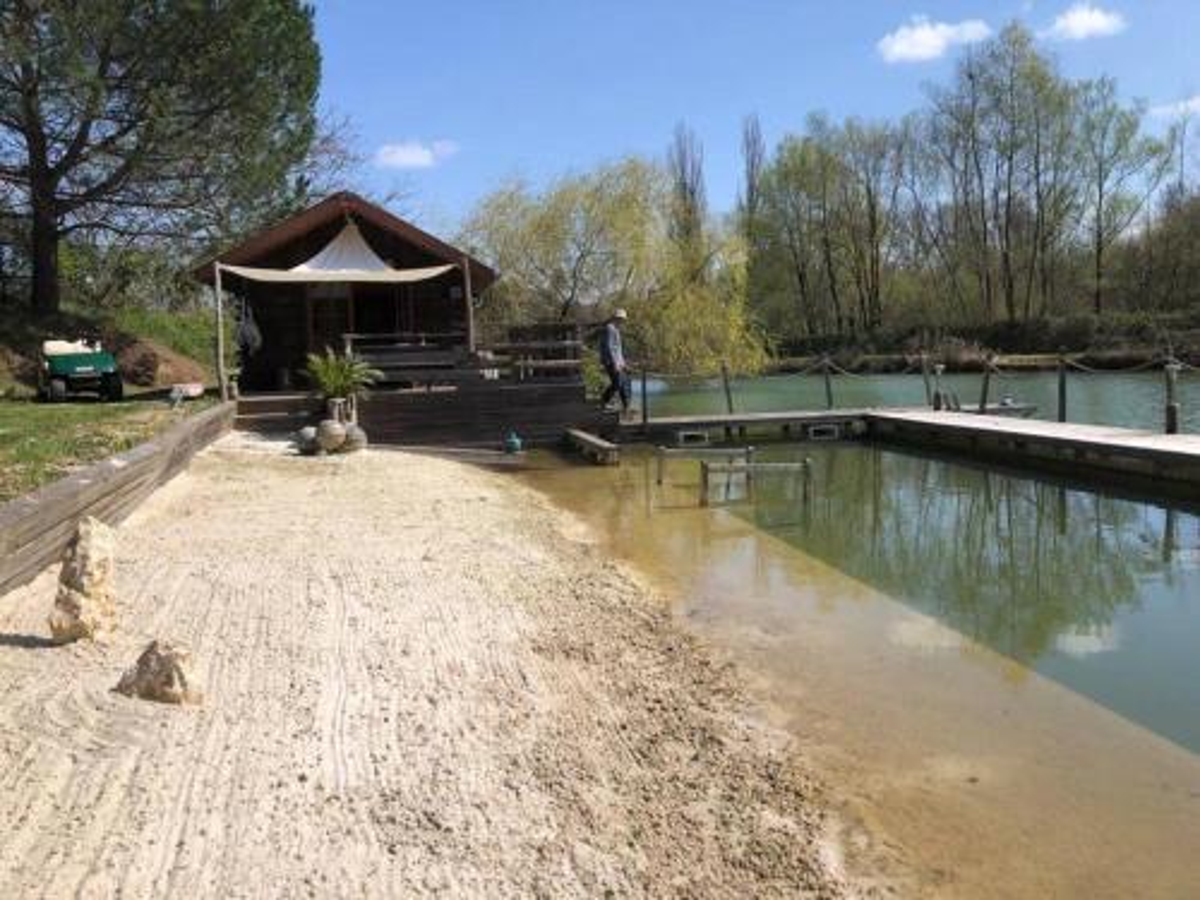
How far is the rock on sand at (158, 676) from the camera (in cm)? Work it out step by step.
Opposite edges: (115, 687), (201, 687)
True size ≈ 35.9 cm
Apparent size = 201 - 115 = 86 px
Focal length ≈ 1060 px
Distance from the camera = focal length × true size / apparent size = 1060 × 35.9 / 86 = 442.5 cm
